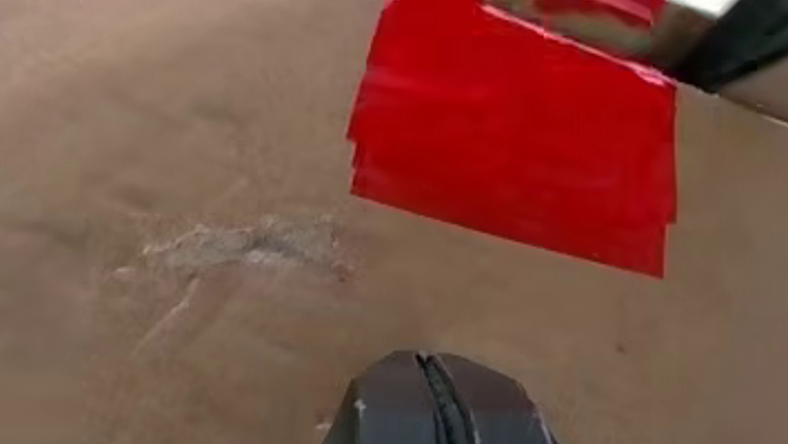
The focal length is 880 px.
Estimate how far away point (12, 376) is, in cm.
9.0
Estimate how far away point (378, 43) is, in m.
0.116
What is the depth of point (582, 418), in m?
0.102
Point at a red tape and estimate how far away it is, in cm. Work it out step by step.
Pixel: (502, 129)
Edges: (364, 80), (674, 164)
Size in the image = sqrt((674 - 364)**2 + (164 - 80)**2) = 321 px
Actual size ~ 4.4 cm
Depth = focal length * actual size / size in the image = 880 * 4.4 / 321 = 12.1 cm
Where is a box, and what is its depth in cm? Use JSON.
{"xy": [83, 303], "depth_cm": 9.4}
